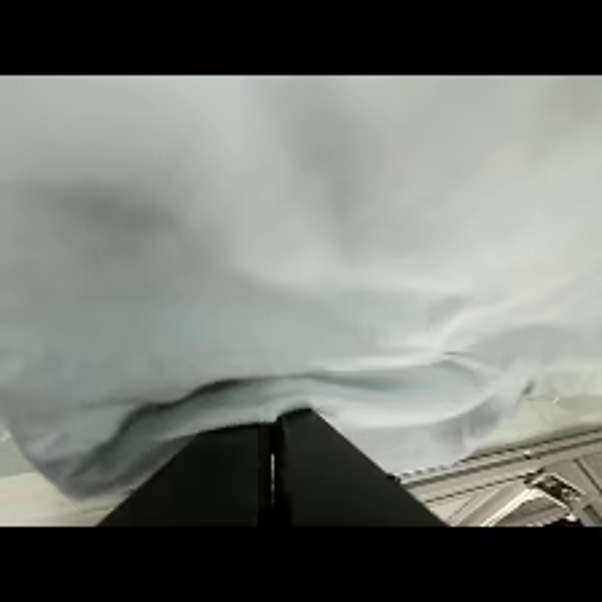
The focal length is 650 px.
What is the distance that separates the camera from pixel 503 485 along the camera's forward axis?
411mm

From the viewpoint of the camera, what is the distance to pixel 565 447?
40.7 cm

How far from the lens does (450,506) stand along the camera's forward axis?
39.9 centimetres

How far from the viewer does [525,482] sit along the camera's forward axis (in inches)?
16.27

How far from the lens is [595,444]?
0.422 meters

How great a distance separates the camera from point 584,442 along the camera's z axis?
1.345ft

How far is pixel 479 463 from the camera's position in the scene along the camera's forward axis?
36.3 centimetres

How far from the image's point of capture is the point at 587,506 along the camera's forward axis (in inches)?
16.21
